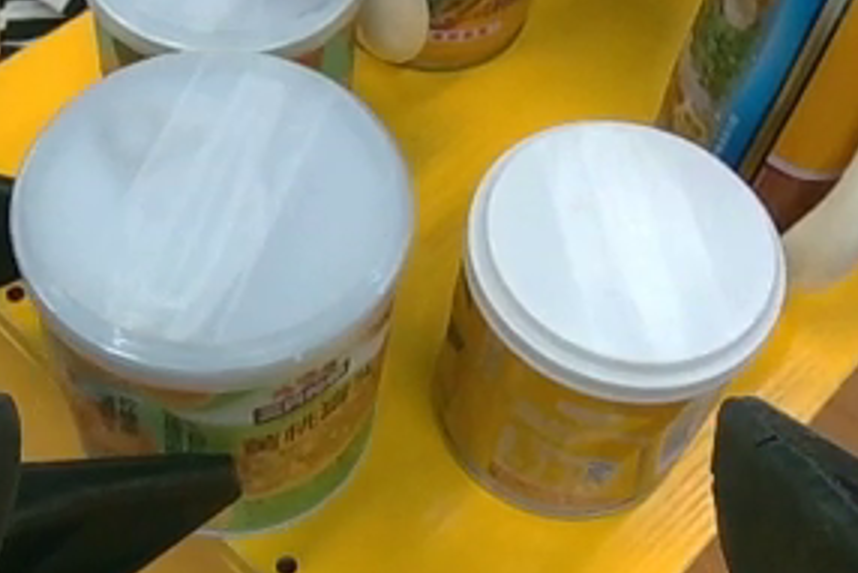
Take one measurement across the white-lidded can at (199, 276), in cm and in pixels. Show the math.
Actual size ≈ 8.0 cm
Opposite edges: (162, 452), (245, 59)
Size in the image = √((245 − 162)² + (452 − 59)²) = 402 px
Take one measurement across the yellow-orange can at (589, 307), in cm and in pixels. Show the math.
Actual size ≈ 9.2 cm
Opposite edges: (467, 469), (706, 153)
Size in the image = √((706 − 467)² + (469 − 153)²) = 396 px
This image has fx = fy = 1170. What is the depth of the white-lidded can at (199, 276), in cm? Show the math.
Distance = focal length × actual size / size in the image = 1170 × 8.0 / 402 = 23.3 cm
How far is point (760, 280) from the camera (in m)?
0.235
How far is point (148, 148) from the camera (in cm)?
22.4
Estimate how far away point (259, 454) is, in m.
0.236
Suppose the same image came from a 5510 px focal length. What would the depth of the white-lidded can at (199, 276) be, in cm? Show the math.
Distance = focal length × actual size / size in the image = 5510 × 8.0 / 402 = 109.7 cm
